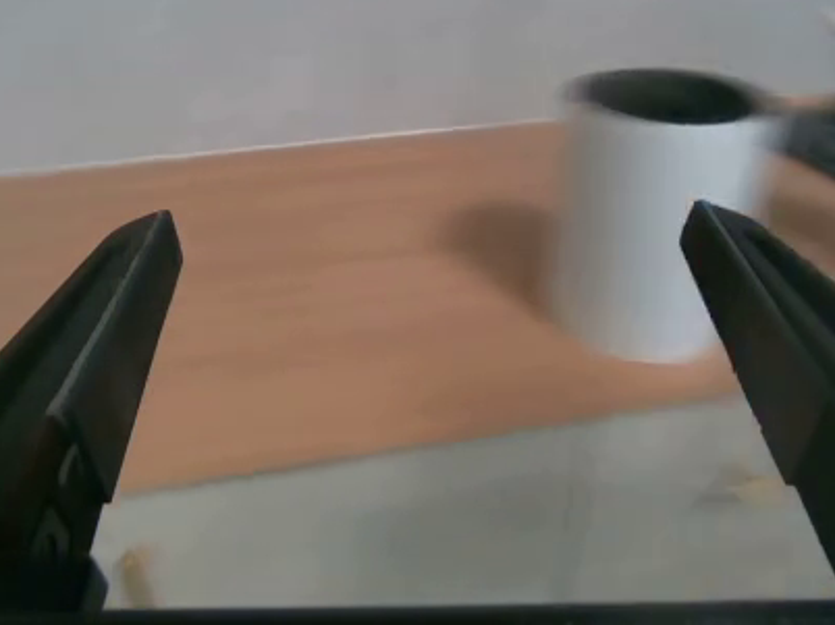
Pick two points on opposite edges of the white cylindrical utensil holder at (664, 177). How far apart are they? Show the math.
Real size: about 23.3 cm
Endpoints: (647, 359), (674, 72)
Size in the image = sqrt((674 - 647)^2 + (359 - 72)^2) = 288 px
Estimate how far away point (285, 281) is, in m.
0.666
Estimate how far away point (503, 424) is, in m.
0.498
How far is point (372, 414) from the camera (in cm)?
50.4
